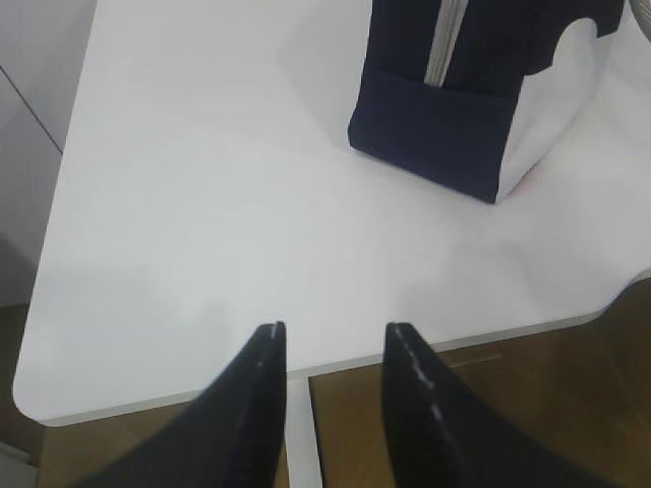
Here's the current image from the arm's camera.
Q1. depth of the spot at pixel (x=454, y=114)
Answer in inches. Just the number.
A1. 14

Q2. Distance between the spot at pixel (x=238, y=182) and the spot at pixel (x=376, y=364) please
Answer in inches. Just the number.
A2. 8

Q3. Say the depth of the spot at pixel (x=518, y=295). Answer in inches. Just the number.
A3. 14

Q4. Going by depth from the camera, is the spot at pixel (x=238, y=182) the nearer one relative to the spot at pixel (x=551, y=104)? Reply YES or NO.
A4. NO

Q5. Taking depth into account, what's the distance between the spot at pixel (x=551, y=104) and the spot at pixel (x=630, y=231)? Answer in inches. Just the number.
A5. 5

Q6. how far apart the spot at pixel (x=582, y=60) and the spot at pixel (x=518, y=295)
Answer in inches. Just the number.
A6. 6

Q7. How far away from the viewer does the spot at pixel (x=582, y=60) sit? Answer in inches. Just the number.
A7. 13

